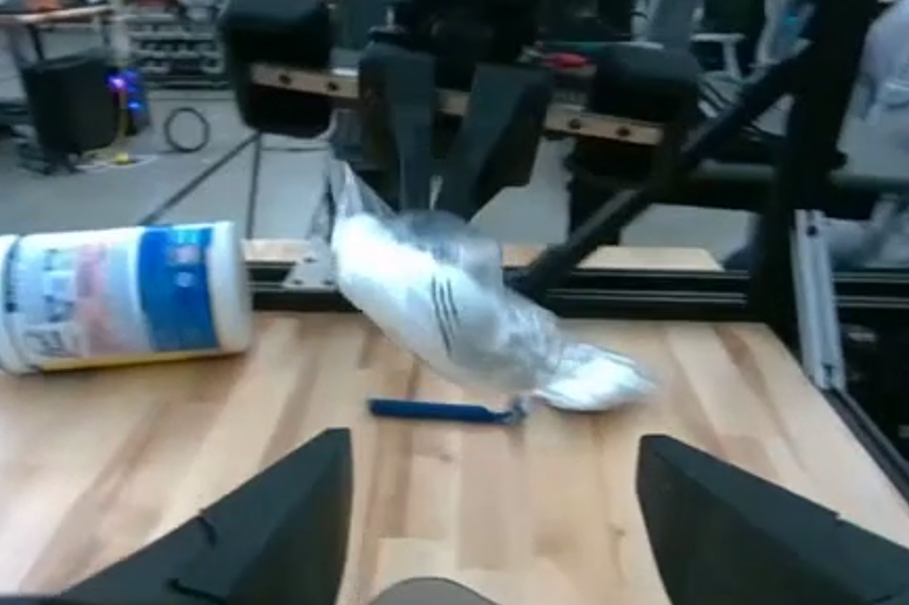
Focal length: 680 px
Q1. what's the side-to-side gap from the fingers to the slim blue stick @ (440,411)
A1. left 0.008 m

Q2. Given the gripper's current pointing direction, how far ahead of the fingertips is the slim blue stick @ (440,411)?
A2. 0.343 m

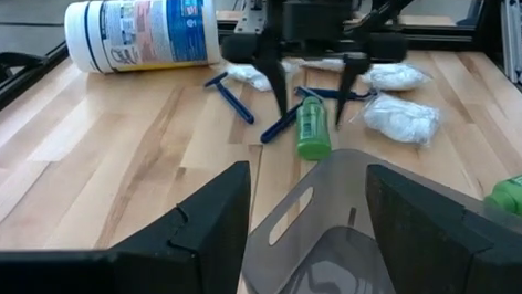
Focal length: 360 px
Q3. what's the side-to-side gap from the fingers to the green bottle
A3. right 0.028 m

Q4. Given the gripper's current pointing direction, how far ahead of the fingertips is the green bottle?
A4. 0.275 m

